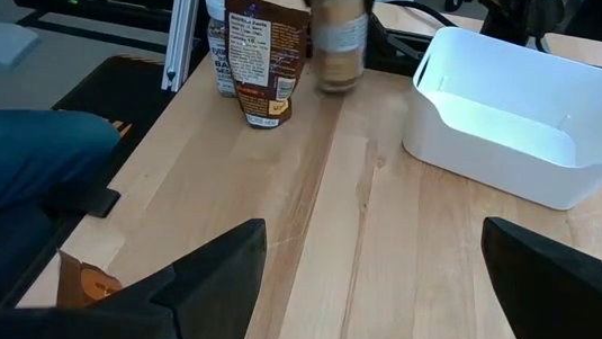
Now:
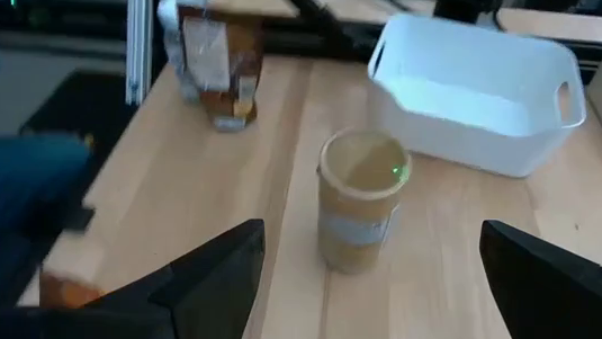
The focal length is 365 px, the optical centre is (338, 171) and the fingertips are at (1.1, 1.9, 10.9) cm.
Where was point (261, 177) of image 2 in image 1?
[290, 178]
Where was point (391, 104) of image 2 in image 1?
[432, 118]
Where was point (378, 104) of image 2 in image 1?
[419, 117]
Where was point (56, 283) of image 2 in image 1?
[78, 266]
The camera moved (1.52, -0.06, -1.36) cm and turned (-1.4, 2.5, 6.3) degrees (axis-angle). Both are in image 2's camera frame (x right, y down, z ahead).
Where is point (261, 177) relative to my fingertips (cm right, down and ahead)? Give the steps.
In image 1: (290, 178)
Lens distortion: small
Corrected for the turn = (290, 178) rotated by (1.4, -2.5, -6.3) degrees = (274, 175)
Disparity in x = 274 - 261 = 13 px
Pixels from centre = 274 - 338 = -64 px
Depth = (focal length · move right - pixels from centre · move ahead) / disparity = (365 · 1.52 - (-64) · (-1.36)) / 13 = (554.8 - 87.04) / 13 = 467.76 / 13 = 36.0 cm
Right of the camera = (x - centre x) · depth / focal length = (261 - 338) · 36.0 / 365 = -7.6 cm
Down from the camera = (y - centre y) · depth / focal length = (177 - 171) · 36.0 / 365 = 0.6 cm
Offset = (right, down, depth) - fingertips = (-7.6, 0.6, 36.0) - (1.1, 1.9, 10.9) = (-8.7, -1.3, 25.1) cm
Would the fingertips close on that exact spot? no
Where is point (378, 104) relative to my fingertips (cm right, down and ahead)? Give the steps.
In image 1: (419, 117)
Lens distortion: small
Corrected for the turn = (419, 117) rotated by (1.4, -2.5, -6.3) degrees = (396, 101)
Disparity in x = 396 - 378 = 18 px
Pixels from centre = 396 - 338 = 58 px
Depth = (focal length · move right - pixels from centre · move ahead) / disparity = (365 · 1.52 - 58 · (-1.36)) / 18 = (554.8 - (-78.88)) / 18 = 633.68 / 18 = 35.2 cm
Right of the camera = (x - centre x) · depth / focal length = (378 - 338) · 35.2 / 365 = 3.9 cm
Down from the camera = (y - centre y) · depth / focal length = (104 - 171) · 35.2 / 365 = -6.5 cm
Offset = (right, down, depth) - fingertips = (3.9, -6.5, 35.2) - (1.1, 1.9, 10.9) = (2.8, -8.4, 24.3) cm
Would the fingertips close on that exact spot? no
